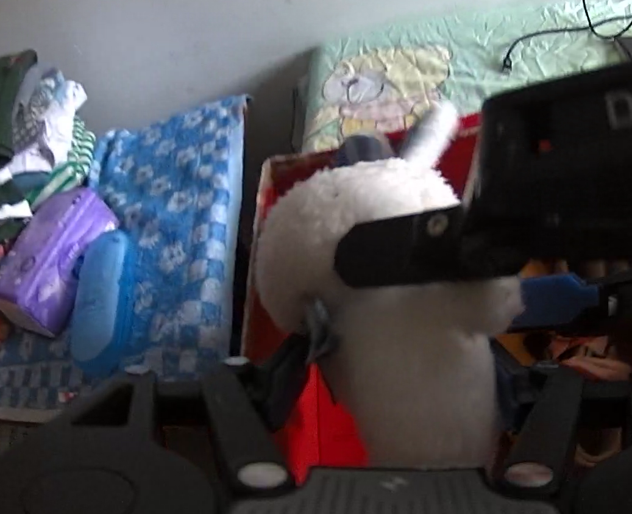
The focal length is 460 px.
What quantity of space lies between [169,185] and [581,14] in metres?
0.563

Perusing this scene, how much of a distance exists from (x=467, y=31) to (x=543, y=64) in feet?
0.401

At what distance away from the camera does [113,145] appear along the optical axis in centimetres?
59.1

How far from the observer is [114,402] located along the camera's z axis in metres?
0.089

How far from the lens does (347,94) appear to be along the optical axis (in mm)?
473

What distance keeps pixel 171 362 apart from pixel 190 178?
216 millimetres

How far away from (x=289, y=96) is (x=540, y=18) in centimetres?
37.8

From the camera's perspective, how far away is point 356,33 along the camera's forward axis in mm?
565

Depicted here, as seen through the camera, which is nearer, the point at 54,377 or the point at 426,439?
the point at 426,439

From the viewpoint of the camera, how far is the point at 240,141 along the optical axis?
504mm

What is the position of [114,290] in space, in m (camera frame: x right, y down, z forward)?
(-0.179, 0.030, 0.373)

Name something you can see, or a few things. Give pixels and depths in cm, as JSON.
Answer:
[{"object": "purple pack", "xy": [52, 269], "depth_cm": 39.5}, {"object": "blue checked towel", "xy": [171, 217], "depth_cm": 45.1}]

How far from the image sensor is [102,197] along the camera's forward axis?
1.723 feet

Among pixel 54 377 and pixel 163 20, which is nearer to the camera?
pixel 54 377

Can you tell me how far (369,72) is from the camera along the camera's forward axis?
488mm

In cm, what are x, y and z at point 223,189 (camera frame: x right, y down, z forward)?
(-9.5, -6.6, 45.2)

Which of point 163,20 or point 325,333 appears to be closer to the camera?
point 325,333

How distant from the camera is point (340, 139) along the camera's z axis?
0.428 metres
